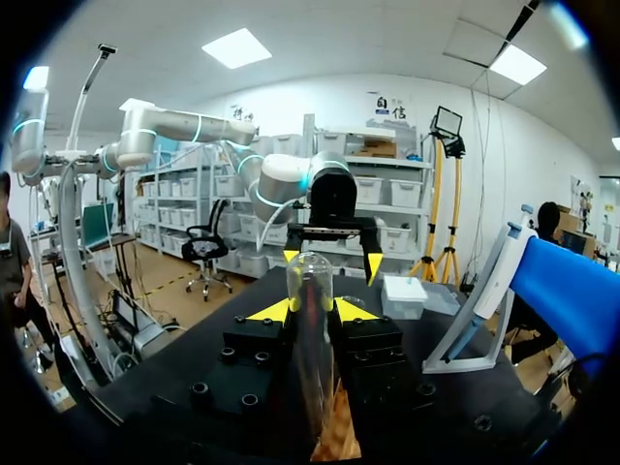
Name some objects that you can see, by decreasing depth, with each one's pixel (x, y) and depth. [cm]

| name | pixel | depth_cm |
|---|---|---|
| white storage bin | [165, 212] | 253.9 |
| white storage bin | [165, 186] | 249.8 |
| white storage bin | [175, 186] | 241.9 |
| white storage bin | [189, 215] | 234.5 |
| white storage bin | [188, 184] | 229.2 |
| white storage bin | [231, 262] | 223.7 |
| white storage bin | [229, 223] | 216.3 |
| white storage bin | [252, 264] | 211.1 |
| white storage bin | [248, 223] | 207.1 |
| white storage bin | [231, 185] | 205.1 |
| white storage bin | [275, 234] | 197.1 |
| white storage bin | [263, 146] | 195.5 |
| white storage bin | [291, 144] | 189.6 |
| black office chair | [208, 247] | 178.6 |
| white storage bin | [336, 142] | 175.1 |
| white storage bin | [392, 239] | 172.8 |
| white storage bin | [369, 189] | 171.8 |
| white storage bin | [406, 194] | 163.8 |
| white storage bin | [402, 297] | 42.6 |

